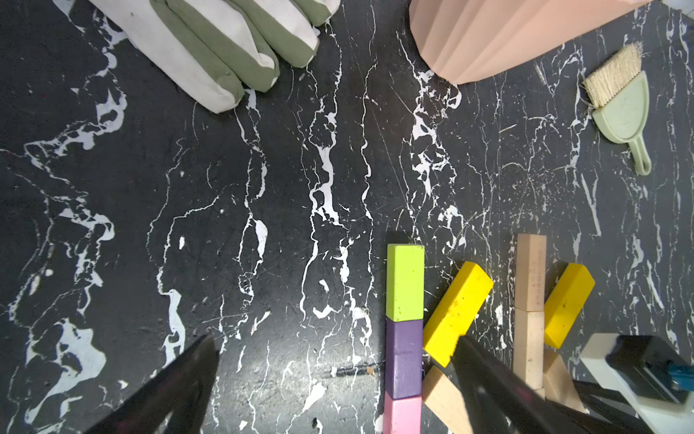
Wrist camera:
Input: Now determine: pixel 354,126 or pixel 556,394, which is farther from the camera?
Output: pixel 556,394
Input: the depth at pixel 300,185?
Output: 200 mm
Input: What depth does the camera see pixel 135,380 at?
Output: 164 mm
